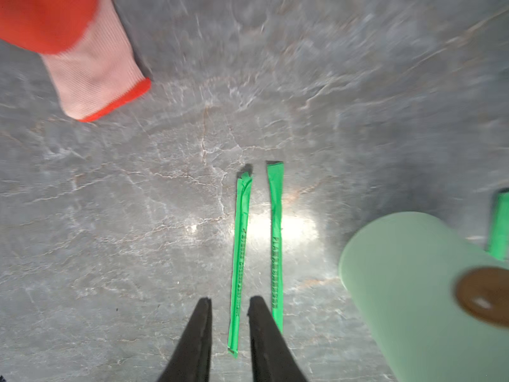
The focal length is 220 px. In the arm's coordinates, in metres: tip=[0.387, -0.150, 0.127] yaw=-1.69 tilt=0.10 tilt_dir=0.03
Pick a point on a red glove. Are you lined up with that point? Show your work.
Red glove: at (82, 60)
Going straight down, the gripper lands at: (227, 201)
Offset right in the picture ≈ -0.103 m
Offset up in the picture ≈ 0.105 m
Picture right, in the arm's axes = (cos(yaw), sin(yaw)) = (cos(-1.69), sin(-1.69)) = (-0.119, -0.993)
Picture up, in the arm's axes = (-sin(yaw), cos(yaw)) = (0.993, -0.119)
Move = offset right × picture right + offset up × picture up = -0.103 × (-0.119, -0.993) + 0.105 × (0.993, -0.119) = (0.117, 0.090) m
Target = tip + move = (0.387, -0.150) + (0.117, 0.090) = (0.504, -0.060) m
Distance to move = √(0.117² + 0.090²) = 0.148 m
Lined up (within 0.02 m)? 0.148 ≥ 0.02, so no
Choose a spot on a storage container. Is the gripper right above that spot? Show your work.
Storage container: at (407, 280)
Going straight down, the gripper lands at: (227, 201)
Offset right in the picture ≈ 0.124 m
Offset up in the picture ≈ -0.027 m
Picture right, in the arm's axes = (cos(yaw), sin(yaw)) = (cos(-1.69), sin(-1.69)) = (-0.119, -0.993)
Picture up, in the arm's axes = (-sin(yaw), cos(yaw)) = (0.993, -0.119)
Move = offset right × picture right + offset up × picture up = 0.124 × (-0.119, -0.993) + (-0.027) × (0.993, -0.119) = (-0.042, -0.120) m
Target = tip + move = (0.387, -0.150) + (-0.042, -0.120) = (0.345, -0.270) m
Distance to move = √((-0.042)² + (-0.120)²) = 0.127 m
Lined up (within 0.02 m)? 0.127 ≥ 0.02, so no
